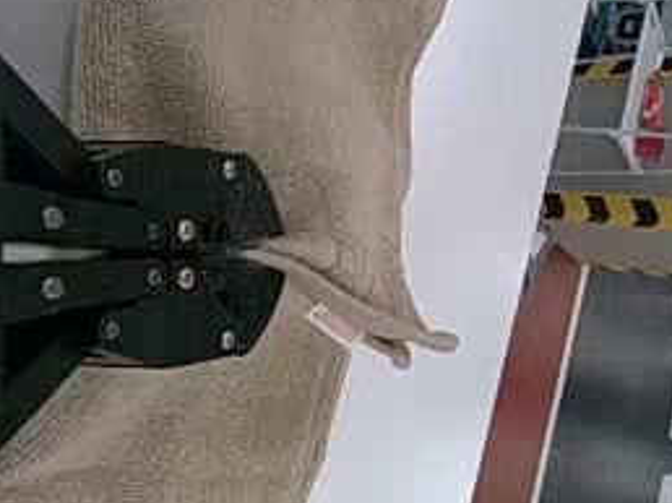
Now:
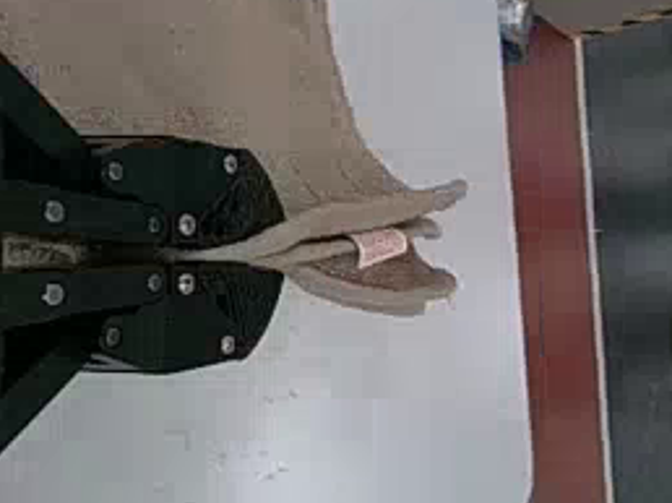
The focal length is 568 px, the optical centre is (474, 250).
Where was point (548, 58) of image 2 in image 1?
[554, 276]
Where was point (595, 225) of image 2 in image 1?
[551, 443]
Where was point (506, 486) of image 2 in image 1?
out of view
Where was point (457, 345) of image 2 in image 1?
out of view
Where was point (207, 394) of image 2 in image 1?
out of view
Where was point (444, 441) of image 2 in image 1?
out of view
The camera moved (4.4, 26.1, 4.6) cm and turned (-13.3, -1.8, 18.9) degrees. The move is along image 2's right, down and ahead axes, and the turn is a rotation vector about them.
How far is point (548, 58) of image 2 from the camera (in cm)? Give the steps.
Match in image 1: (554, 276)
Lens distortion: small
Corrected for the turn = (554, 276) rotated by (13.3, 1.8, -18.9) degrees = (556, 114)
Parallax in y = 114 - 58 = 56 px
Pixels from centre = 114 - 250 = -136 px
Depth = (focal length * move down - pixels from centre * move ahead) / parallax = (568 * 26.1 - (-136) * 4.6) / 56 = (14824.8 - (-625.6)) / 56 = 15450.4 / 56 = 275.9 cm
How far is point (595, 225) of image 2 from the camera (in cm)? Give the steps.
Match in image 1: (551, 443)
Lens distortion: small
Corrected for the turn = (551, 443) rotated by (13.3, 1.8, -18.9) degrees = (600, 271)
Parallax in y = 271 - 225 = 46 px
Pixels from centre = 271 - 250 = 21 px
Depth = (focal length * move down - pixels from centre * move ahead) / parallax = (568 * 26.1 - 21 * 4.6) / 46 = (14824.8 - 96.6) / 46 = 14728.2 / 46 = 320.2 cm
